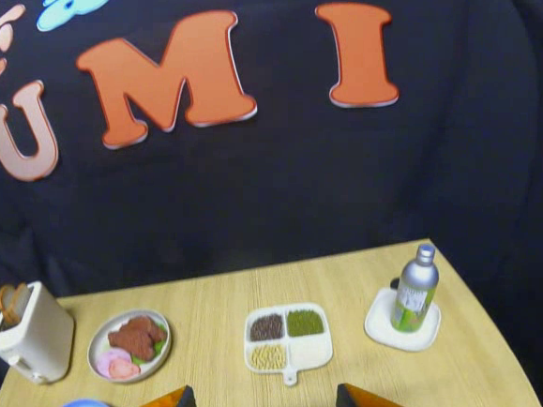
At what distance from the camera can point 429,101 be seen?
65.5 centimetres

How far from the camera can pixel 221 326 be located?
56.5 cm

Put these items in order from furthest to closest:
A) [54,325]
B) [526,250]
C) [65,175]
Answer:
[526,250] > [65,175] > [54,325]

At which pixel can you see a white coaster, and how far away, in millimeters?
(406, 340), 445 millimeters

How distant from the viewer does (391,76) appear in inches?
24.91

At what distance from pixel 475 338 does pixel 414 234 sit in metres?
0.439

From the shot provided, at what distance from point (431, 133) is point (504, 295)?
76.9cm

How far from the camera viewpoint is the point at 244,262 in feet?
2.751

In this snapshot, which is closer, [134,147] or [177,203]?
[134,147]

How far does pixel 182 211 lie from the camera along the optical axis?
77.2 centimetres

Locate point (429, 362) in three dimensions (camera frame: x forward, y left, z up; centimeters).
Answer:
(39.0, -26.7, -28.2)

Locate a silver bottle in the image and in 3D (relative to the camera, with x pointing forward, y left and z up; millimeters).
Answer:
(414,290), at (420, -224, -143)

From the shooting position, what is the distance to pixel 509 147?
2.239ft

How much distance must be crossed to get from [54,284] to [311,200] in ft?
3.159

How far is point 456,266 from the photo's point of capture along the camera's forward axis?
2.853ft

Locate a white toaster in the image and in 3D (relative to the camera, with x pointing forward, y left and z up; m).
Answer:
(33, 335), at (0.427, 0.488, -0.269)

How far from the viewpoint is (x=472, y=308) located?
0.479 m

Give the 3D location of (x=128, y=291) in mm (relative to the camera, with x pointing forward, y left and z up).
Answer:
(745, 397, -259)

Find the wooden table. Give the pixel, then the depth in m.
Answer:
[220,293], 0.676 m

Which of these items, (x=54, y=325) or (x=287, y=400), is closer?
(x=287, y=400)

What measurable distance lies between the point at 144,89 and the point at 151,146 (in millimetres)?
164
